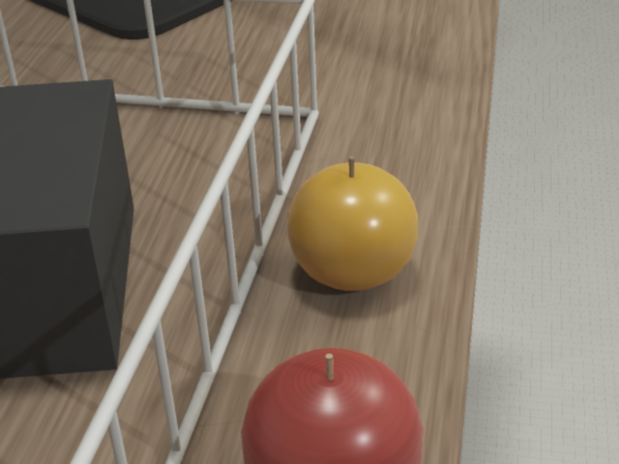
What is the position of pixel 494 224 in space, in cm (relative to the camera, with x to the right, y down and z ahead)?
(29.9, -1.2, 168.2)

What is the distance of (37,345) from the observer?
0.446 metres

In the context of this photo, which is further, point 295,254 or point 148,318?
point 295,254

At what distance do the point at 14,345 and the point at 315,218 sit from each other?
141 millimetres

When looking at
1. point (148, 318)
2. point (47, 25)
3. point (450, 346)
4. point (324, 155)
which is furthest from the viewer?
point (47, 25)

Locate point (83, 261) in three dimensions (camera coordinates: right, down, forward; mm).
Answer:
(-91, 12, 421)

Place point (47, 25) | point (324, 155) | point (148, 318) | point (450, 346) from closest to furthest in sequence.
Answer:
1. point (148, 318)
2. point (450, 346)
3. point (324, 155)
4. point (47, 25)

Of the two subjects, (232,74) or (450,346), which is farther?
(232,74)

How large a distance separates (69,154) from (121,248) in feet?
0.203

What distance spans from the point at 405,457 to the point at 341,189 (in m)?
0.145

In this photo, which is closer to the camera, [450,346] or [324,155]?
[450,346]

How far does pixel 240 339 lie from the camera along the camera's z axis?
47.1cm

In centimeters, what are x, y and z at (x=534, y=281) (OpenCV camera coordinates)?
(33.7, 7.5, 156.3)

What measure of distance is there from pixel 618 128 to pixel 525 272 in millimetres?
474

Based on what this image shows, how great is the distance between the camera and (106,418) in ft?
1.078

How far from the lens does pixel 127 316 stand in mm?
487

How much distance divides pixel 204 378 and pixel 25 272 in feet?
0.284

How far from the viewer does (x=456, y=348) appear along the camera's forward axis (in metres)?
0.461

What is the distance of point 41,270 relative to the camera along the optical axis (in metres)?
0.422

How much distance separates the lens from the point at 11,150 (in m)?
0.459

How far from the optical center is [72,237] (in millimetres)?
414

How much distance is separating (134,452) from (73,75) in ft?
1.103

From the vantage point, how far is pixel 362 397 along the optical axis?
1.173ft
